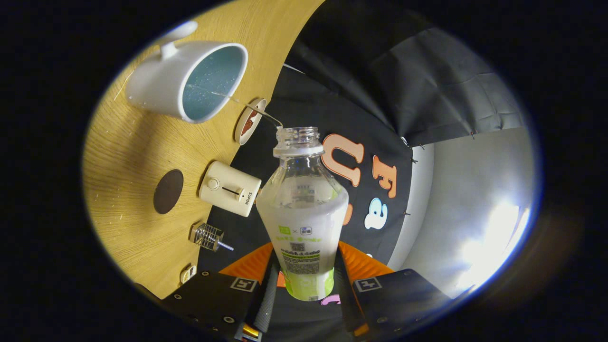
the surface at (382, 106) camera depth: 39in
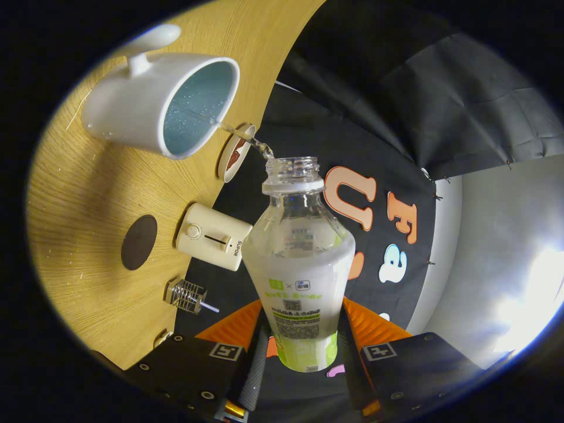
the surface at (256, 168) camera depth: 29in
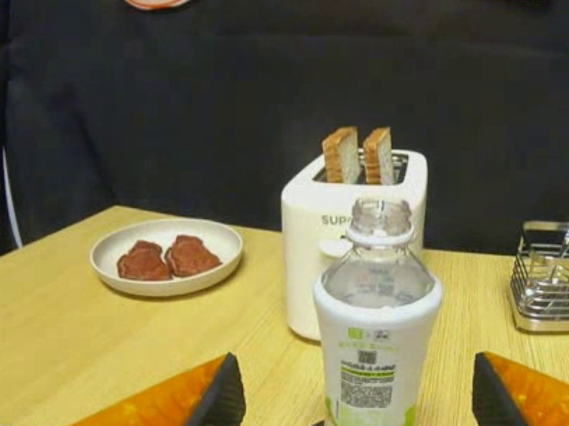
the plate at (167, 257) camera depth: 22in
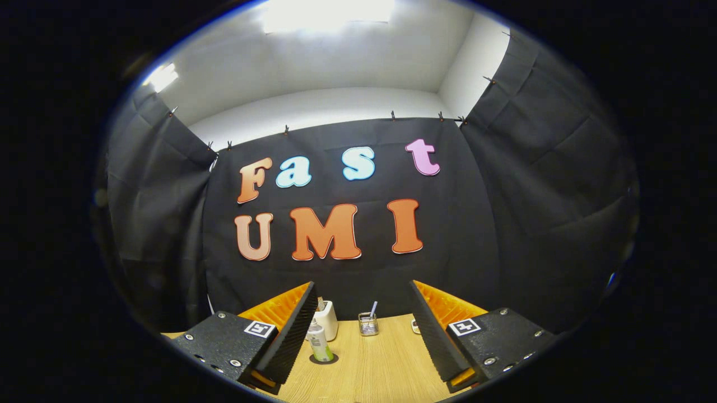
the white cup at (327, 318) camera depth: 21in
